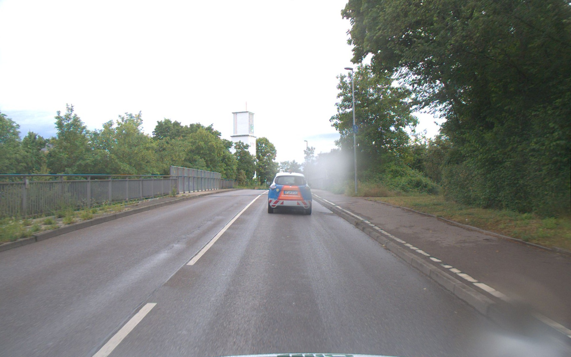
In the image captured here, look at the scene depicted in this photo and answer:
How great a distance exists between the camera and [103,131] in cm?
4944

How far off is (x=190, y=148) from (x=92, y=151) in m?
12.9

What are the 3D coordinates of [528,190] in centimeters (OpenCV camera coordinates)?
(639, 39, 1289)

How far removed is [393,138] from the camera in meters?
39.3

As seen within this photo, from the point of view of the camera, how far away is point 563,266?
7.02 metres

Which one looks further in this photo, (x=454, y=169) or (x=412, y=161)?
(x=412, y=161)

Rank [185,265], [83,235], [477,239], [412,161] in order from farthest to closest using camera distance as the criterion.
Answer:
[412,161] > [83,235] > [477,239] > [185,265]

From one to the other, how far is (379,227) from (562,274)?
655cm

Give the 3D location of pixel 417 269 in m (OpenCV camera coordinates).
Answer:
(2.08, 1.46, 7.87)

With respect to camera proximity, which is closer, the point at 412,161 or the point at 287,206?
the point at 287,206

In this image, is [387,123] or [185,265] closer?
[185,265]

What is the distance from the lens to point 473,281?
6.29m

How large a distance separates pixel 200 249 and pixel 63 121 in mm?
40071

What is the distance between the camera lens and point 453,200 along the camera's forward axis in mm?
18389

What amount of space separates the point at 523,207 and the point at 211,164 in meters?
53.5

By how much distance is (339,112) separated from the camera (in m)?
42.9

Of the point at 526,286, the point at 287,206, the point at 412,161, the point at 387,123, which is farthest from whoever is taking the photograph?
the point at 412,161

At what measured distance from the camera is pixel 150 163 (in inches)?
2092

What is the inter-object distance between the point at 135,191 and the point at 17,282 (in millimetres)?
16239

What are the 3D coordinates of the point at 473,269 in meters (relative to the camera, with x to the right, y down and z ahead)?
(2.67, 1.30, 7.00)

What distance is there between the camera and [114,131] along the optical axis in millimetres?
52084

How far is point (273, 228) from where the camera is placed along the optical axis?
518 inches

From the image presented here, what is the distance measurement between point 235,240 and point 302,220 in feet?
17.7
